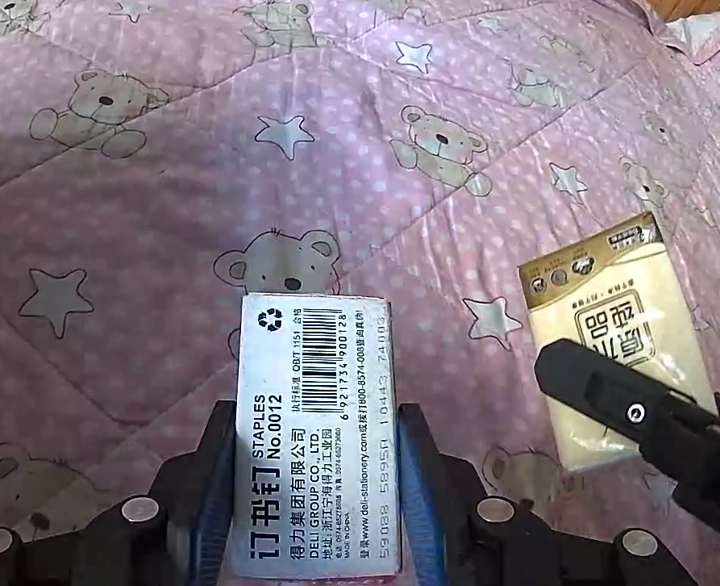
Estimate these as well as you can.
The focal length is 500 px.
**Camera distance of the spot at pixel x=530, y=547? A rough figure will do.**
7 cm

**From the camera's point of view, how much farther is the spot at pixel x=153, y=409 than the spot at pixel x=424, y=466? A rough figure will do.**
5 cm

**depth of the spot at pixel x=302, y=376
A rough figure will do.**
11 cm

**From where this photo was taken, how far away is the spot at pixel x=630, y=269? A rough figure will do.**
13 cm

